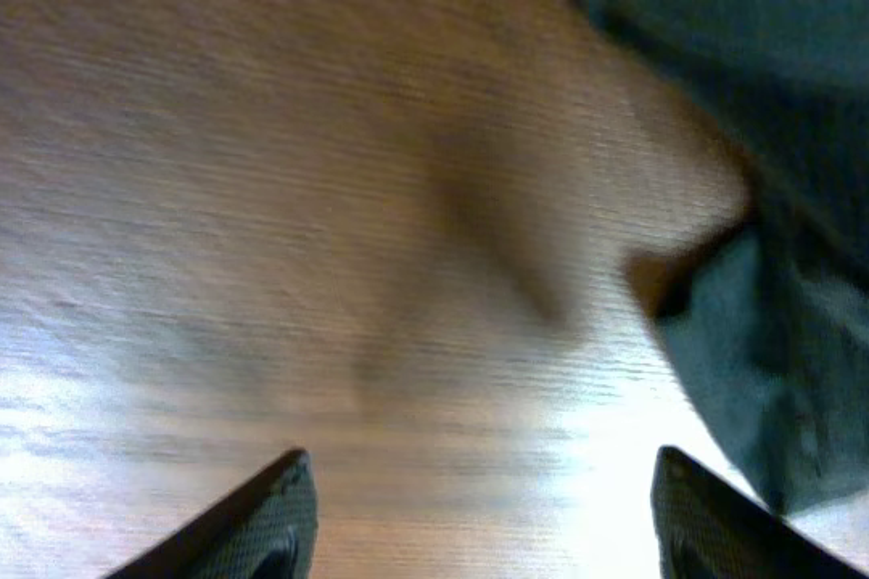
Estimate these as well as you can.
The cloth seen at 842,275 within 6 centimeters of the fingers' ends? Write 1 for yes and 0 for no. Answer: 0
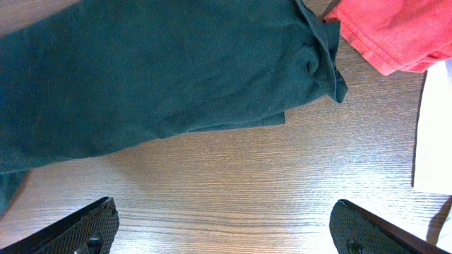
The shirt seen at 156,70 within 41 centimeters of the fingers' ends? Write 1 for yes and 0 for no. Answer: 1
